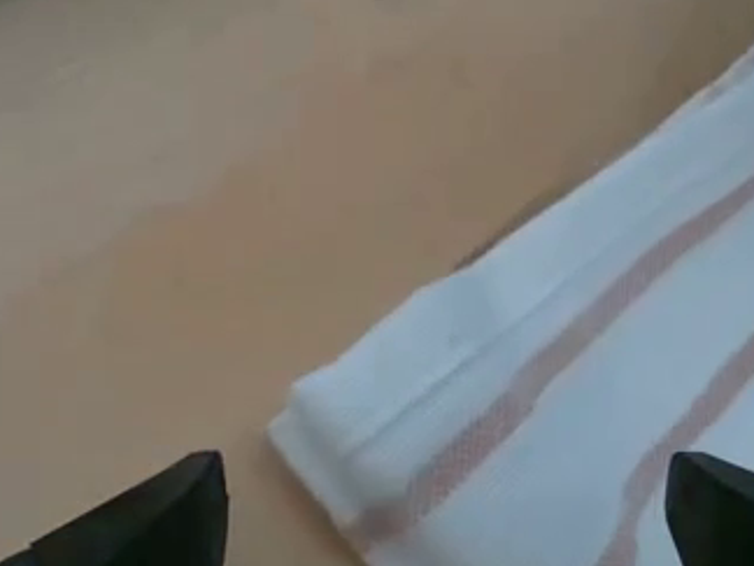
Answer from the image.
How far forward along the tool axis does the cloth at (743, 310) sit relative to the gripper's fingertips? [millimetres] Number only. -> 79
is the cloth at (743, 310) more right than the gripper fingers -> Yes
In the wrist-mounted camera's picture, how far above or below the tool's aim does the cloth at (743, 310) appear? [millimetres] -> 6 up
